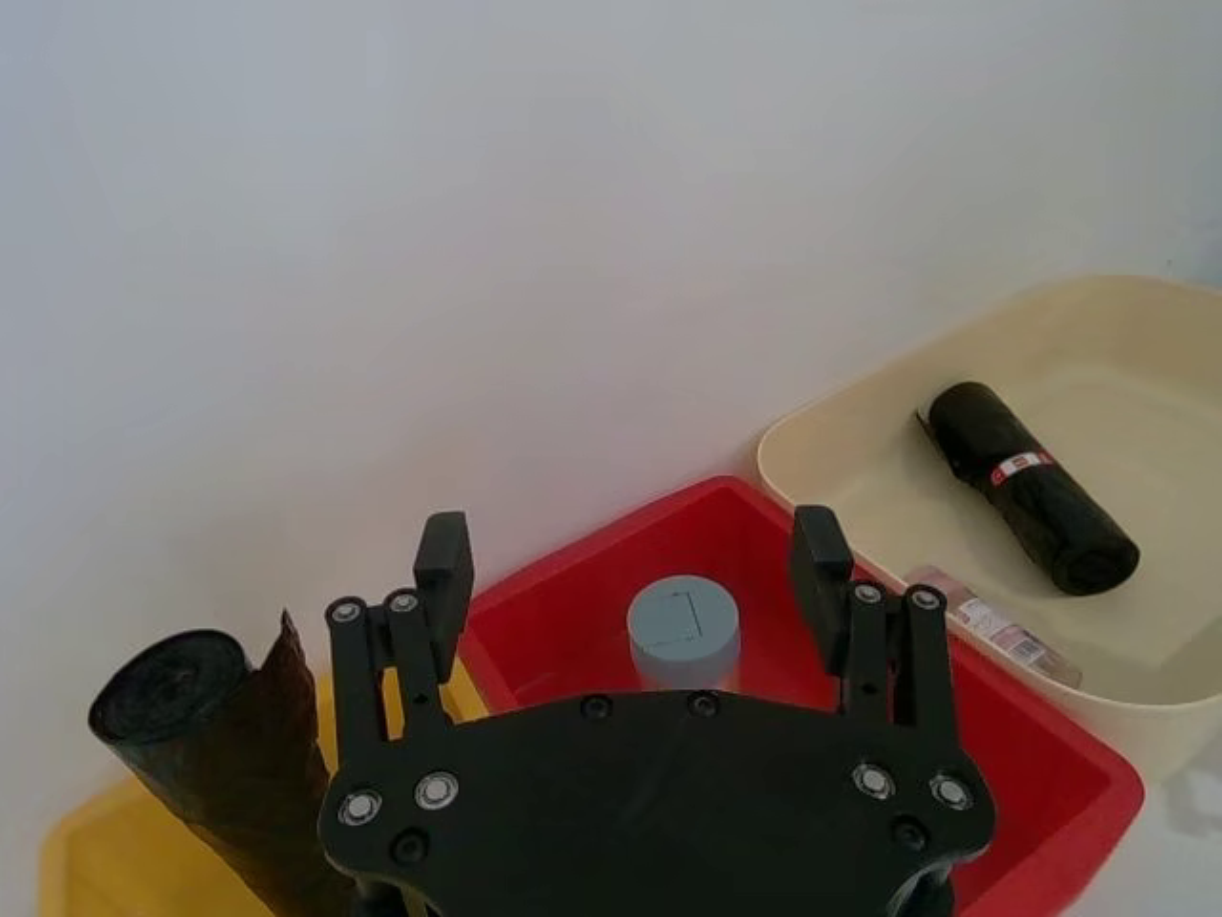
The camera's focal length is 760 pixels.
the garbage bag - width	4.5 centimeters
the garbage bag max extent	16.1 centimeters
